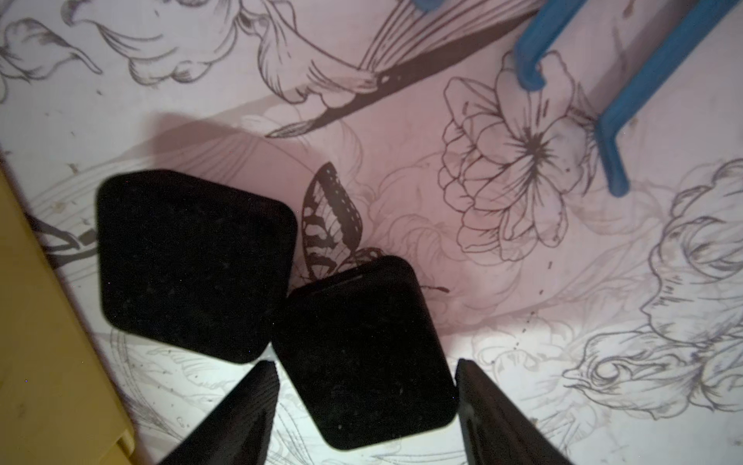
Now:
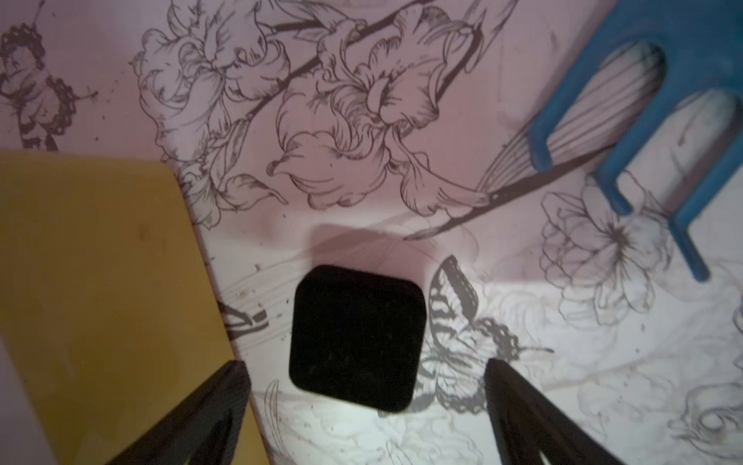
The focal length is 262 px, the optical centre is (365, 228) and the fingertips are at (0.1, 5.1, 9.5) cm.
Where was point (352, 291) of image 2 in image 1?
[177, 205]
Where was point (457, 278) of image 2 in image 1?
[336, 195]
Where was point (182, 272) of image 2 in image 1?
out of view
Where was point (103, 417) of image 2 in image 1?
out of view
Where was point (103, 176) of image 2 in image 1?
out of view
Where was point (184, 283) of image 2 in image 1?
out of view
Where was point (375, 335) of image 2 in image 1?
[207, 263]
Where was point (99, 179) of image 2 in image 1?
out of view
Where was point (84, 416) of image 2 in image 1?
out of view
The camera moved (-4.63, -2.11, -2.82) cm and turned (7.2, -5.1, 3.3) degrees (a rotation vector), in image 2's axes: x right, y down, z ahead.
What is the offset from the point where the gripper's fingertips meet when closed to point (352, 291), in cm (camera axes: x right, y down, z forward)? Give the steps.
Match in image 1: (177, 205)
Lens distortion: small
Corrected for the turn = (177, 205) rotated by (-7.2, 5.1, -3.3) degrees = (210, 248)
Parallax in x = 210 - 352 = -142 px
Pixels from centre = 210 - 365 = -155 px
Depth = (focal length * move right - pixels from centre * move ahead) / parallax = (262 * (-4.63) - (-155) * (-2.82)) / (-142) = (-1213.06 - 437.1) / (-142) = -1650.16 / (-142) = 11.6 cm
Right of the camera ~ -0.5 cm
Down from the camera ~ 2.6 cm
Offset = (right, down, depth) - fingertips = (-0.5, 2.6, 11.6) - (0.1, 5.1, 9.5) = (-0.6, -2.5, 2.1) cm
Would closing now pinch that exact spot? no
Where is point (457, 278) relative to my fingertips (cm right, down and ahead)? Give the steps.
Match in image 1: (336, 195)
Lens distortion: small
Corrected for the turn = (336, 195) rotated by (-7.2, 5.1, -3.3) degrees = (359, 229)
Parallax in x = 359 - 457 = -98 px
Pixels from centre = 359 - 365 = -6 px
Depth = (focal length * move right - pixels from centre * move ahead) / parallax = (262 * (-4.63) - (-6) * (-2.82)) / (-98) = (-1213.06 - 16.92) / (-98) = -1229.98 / (-98) = 12.6 cm
Right of the camera = (x - centre x) * depth / focal length = (457 - 365) * 12.6 / 262 = 4.4 cm
Down from the camera = (y - centre y) * depth / focal length = (278 - 228) * 12.6 / 262 = 2.4 cm
Offset = (right, down, depth) - fingertips = (4.4, 2.4, 12.6) - (0.1, 5.1, 9.5) = (4.3, -2.7, 3.1) cm
Would closing now pinch that exact spot? no
